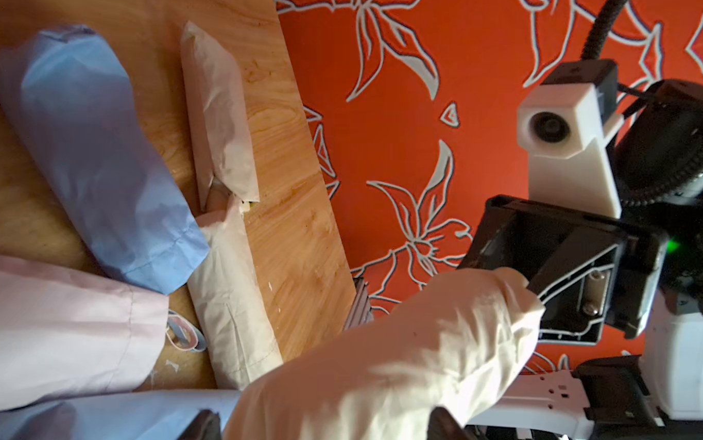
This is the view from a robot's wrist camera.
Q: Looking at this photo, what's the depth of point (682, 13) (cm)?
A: approx. 57.0 centimeters
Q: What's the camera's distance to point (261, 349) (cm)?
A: approx. 30.8 centimeters
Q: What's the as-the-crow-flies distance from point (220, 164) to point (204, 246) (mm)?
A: approx. 88 millimeters
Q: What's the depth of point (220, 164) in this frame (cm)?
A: approx. 32.1 centimeters
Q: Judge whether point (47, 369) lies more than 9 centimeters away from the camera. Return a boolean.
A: true
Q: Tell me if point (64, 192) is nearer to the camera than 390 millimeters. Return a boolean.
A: true
